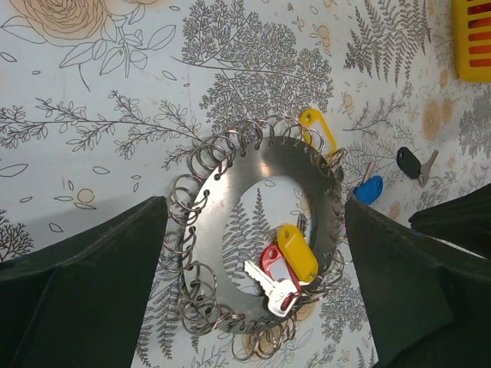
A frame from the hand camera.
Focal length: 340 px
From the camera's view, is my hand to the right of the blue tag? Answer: No
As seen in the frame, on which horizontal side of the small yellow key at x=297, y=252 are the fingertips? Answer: Left
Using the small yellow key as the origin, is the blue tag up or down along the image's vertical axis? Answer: Up
